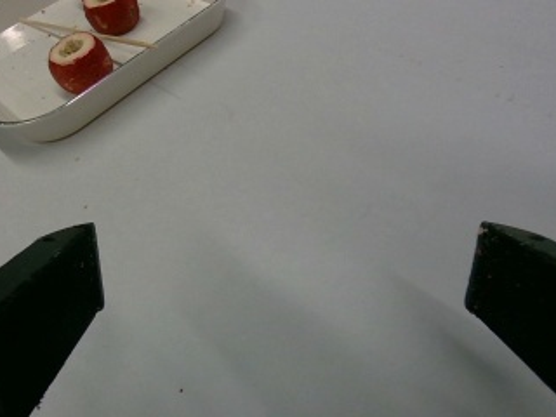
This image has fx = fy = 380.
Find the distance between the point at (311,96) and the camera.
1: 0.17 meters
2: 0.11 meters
1

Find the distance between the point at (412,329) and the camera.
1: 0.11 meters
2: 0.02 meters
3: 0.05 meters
1

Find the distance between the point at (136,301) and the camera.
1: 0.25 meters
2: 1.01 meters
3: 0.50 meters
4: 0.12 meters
4

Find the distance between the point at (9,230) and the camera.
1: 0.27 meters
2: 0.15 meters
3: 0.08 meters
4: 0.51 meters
2

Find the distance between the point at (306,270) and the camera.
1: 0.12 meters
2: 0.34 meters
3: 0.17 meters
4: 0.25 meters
1

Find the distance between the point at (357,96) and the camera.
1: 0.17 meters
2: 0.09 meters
1

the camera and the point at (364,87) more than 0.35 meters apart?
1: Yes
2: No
2

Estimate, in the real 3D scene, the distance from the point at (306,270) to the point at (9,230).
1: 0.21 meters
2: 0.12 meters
2

